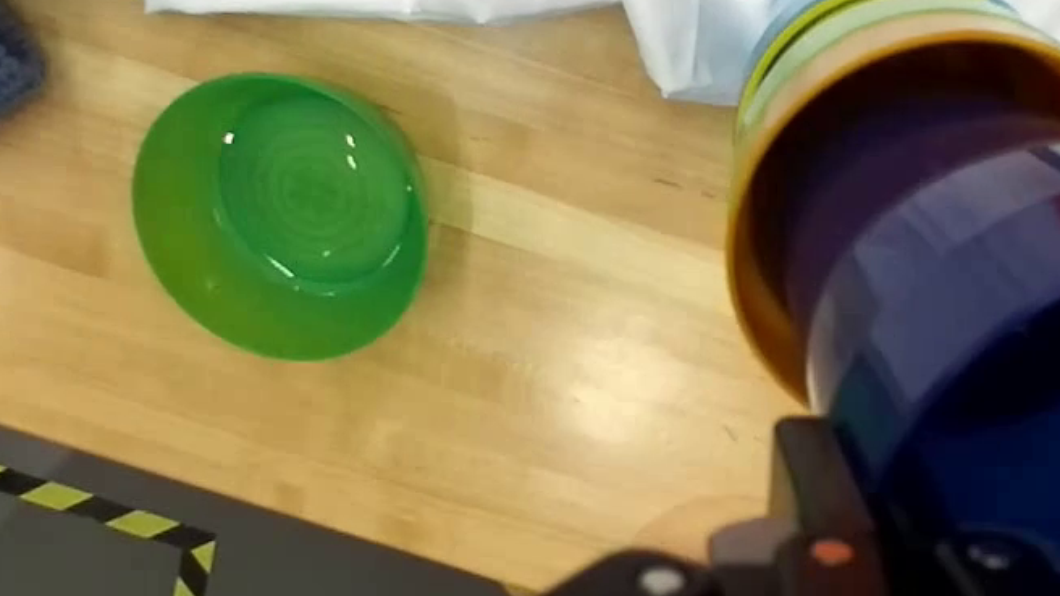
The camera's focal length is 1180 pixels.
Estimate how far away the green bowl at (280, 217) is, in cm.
46.8
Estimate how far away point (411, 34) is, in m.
0.475
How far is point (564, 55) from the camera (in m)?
0.473
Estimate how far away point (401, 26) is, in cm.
47.4
